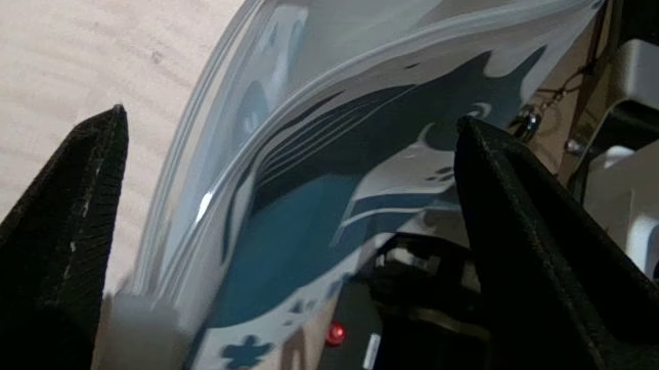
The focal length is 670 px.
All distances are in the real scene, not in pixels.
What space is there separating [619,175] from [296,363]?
263mm

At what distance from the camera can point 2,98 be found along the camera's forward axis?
25.1 centimetres

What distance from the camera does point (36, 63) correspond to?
259 mm

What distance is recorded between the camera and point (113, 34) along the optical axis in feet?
0.90

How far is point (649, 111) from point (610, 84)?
31 millimetres

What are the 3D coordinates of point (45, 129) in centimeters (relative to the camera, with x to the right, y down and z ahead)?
(-11.3, -2.2, 25.2)

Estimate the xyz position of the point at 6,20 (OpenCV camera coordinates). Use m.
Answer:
(-0.135, -0.069, 0.261)

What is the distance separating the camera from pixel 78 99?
259 millimetres

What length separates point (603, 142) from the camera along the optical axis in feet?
1.56

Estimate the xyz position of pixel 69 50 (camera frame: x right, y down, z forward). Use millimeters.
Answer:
(-109, -56, 266)

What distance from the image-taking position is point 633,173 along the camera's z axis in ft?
1.37

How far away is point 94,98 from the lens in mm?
261

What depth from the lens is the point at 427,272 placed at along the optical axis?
2.961 feet

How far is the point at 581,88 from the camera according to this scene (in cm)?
51.4
